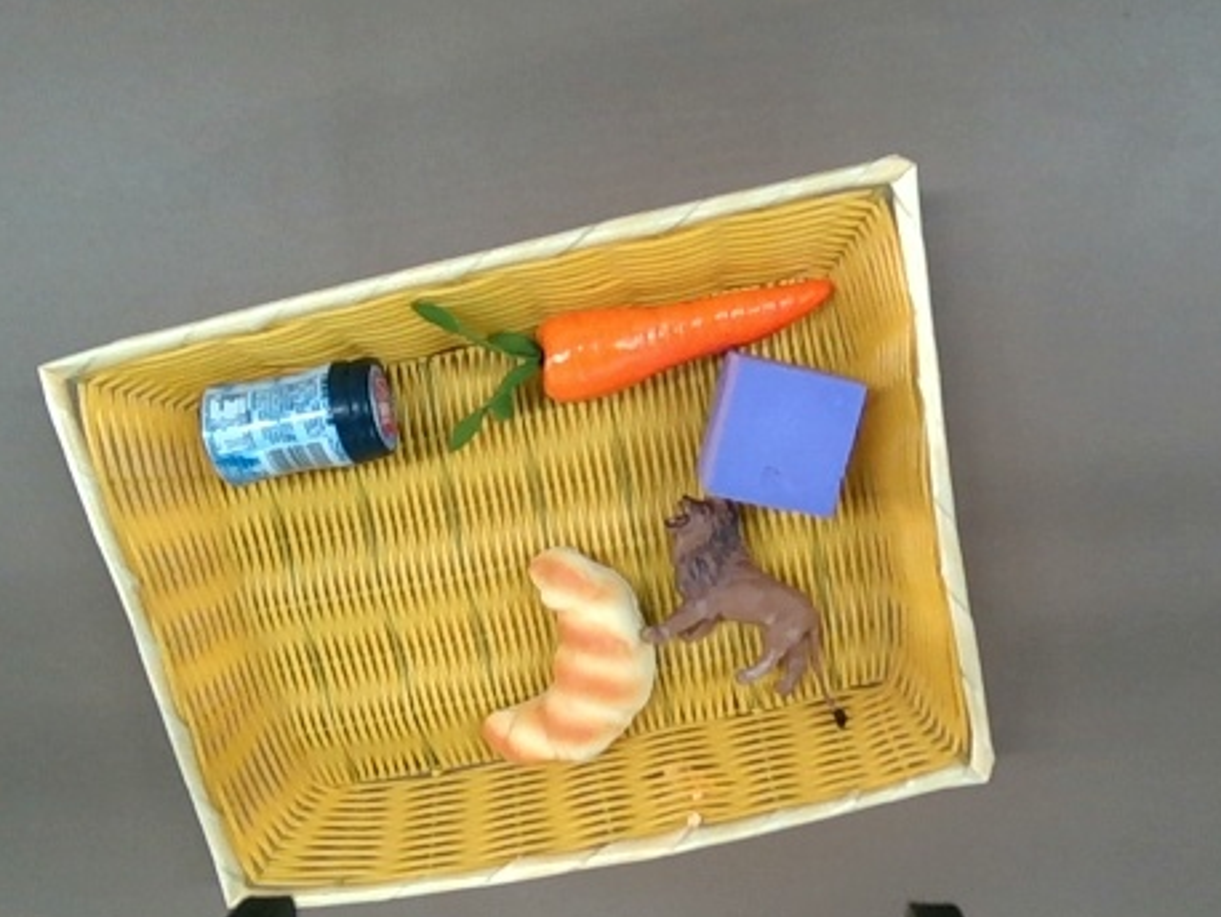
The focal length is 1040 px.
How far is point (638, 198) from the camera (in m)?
0.499
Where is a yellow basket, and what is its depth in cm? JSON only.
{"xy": [115, 481], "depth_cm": 47.3}
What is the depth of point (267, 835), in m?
0.535
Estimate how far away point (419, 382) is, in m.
0.512
